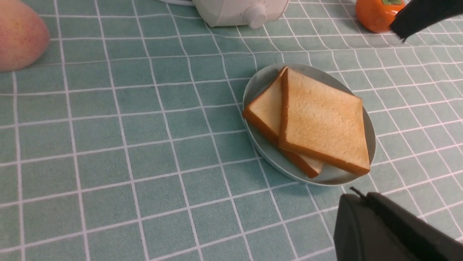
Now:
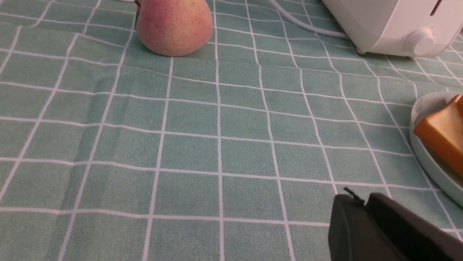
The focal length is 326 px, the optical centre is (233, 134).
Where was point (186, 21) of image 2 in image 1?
[16, 43]
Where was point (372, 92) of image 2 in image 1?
[218, 71]
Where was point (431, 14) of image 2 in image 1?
out of view
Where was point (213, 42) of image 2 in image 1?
[57, 38]
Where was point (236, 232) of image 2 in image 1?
[97, 241]
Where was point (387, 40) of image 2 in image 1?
[227, 18]
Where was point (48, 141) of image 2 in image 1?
out of view
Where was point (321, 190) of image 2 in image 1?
[169, 182]
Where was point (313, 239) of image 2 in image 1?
[160, 226]
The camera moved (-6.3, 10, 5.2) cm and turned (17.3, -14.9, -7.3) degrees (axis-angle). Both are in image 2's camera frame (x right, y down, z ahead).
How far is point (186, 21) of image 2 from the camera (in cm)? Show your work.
In image 1: (16, 43)
Lens distortion: small
Without the rotation = (16, 43) rotated by (-17.3, 14.9, 7.3) degrees = (134, 131)
Parallax in y = 131 - 21 = 110 px
Pixels from centre = 131 - 134 = -3 px
Depth = (focal length · move down - pixels from centre · move ahead) / parallax = (326 · 10 - (-3) · 5.2) / 110 = (3260 - (-15.6)) / 110 = 3275.6 / 110 = 29.8 cm
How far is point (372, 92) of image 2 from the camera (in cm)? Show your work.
In image 1: (218, 71)
Lens distortion: small
Without the rotation = (218, 71) rotated by (-17.3, 14.9, 7.3) degrees = (306, 174)
Parallax in y = 174 - 92 = 82 px
Pixels from centre = 174 - 134 = 40 px
Depth = (focal length · move down - pixels from centre · move ahead) / parallax = (326 · 10 - 40 · 5.2) / 82 = (3260 - 208) / 82 = 3052 / 82 = 37.2 cm
